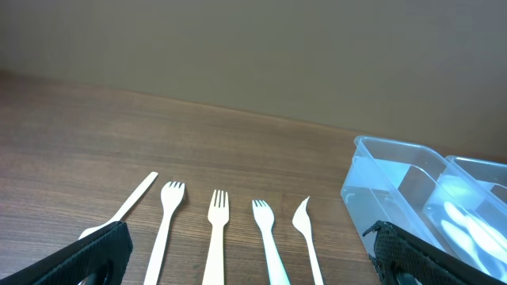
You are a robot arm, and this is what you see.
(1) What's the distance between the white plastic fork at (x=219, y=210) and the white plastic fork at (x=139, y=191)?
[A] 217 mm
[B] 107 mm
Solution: B
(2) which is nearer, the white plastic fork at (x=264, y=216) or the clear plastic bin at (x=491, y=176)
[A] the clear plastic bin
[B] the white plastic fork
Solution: B
